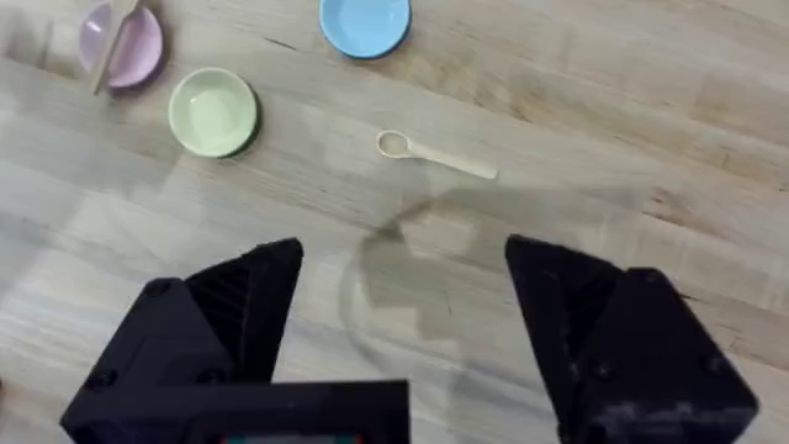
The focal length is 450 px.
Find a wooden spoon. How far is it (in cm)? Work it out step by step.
Position in the image: (434, 156)
Opposite edges: (376, 140), (493, 166)
Apparent size = √((493 − 376)² + (166 − 140)²) = 120 px
True size ≈ 10.7 cm
Distance from the camera = focal length × true size ÷ apparent size = 450 × 10.7 ÷ 120 = 40.1 cm
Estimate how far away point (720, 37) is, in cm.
39.2
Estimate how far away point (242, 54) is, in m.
0.410
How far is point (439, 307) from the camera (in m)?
0.407
